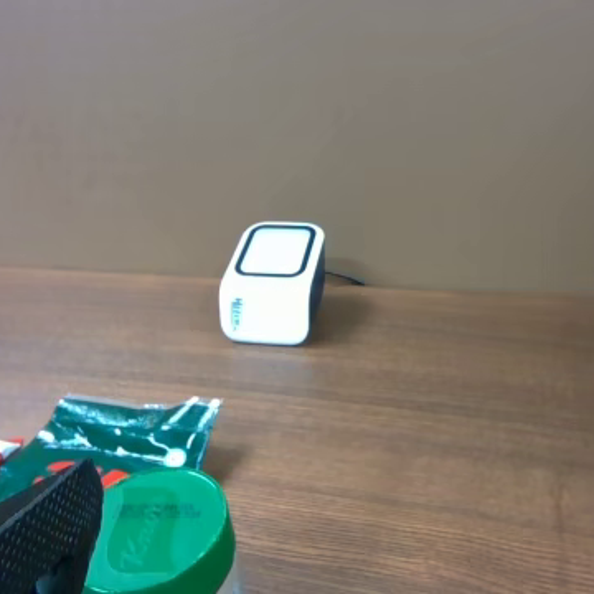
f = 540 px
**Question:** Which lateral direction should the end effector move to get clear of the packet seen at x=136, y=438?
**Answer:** right

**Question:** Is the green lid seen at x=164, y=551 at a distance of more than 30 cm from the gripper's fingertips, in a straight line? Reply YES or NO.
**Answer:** NO

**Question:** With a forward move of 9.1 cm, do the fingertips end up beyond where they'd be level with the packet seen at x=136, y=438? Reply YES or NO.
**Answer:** NO

